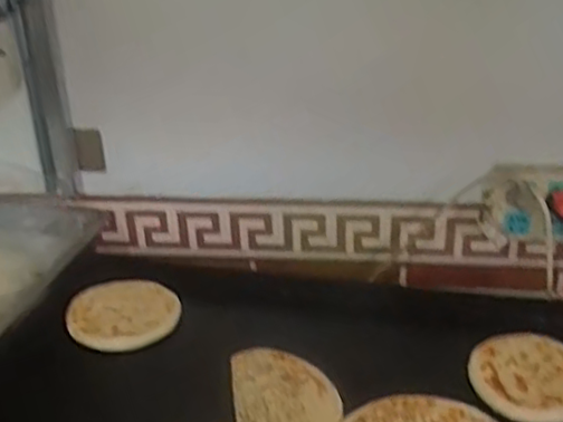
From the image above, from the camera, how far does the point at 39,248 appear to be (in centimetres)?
108.5

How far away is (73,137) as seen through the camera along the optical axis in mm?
1048

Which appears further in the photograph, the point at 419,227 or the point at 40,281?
the point at 419,227

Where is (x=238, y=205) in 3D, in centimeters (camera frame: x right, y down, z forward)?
(-6.0, -0.7, 105.2)

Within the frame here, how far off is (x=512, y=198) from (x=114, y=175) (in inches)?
21.21

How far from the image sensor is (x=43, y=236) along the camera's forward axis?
3.541 ft

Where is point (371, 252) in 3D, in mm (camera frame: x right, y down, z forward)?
(126, 59, 1043)

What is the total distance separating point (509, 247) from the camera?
99.6 centimetres

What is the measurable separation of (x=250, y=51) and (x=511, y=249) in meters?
0.453

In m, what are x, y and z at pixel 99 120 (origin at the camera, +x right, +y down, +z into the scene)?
(-0.265, -0.133, 1.100)

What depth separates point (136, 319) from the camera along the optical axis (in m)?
0.901

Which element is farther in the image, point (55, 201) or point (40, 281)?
point (55, 201)

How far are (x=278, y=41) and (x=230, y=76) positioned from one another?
0.090m

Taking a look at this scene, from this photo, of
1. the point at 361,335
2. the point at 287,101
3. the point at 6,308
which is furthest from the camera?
the point at 287,101

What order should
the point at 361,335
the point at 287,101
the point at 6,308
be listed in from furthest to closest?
the point at 287,101 > the point at 361,335 > the point at 6,308

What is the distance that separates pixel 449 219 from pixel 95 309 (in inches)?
18.71

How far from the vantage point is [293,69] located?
3.499ft

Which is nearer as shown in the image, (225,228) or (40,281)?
(40,281)

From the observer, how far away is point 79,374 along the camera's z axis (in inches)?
39.32

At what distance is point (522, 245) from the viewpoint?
990 millimetres

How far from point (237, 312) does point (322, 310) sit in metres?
0.114

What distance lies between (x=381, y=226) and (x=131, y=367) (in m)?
0.390

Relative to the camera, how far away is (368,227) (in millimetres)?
1034
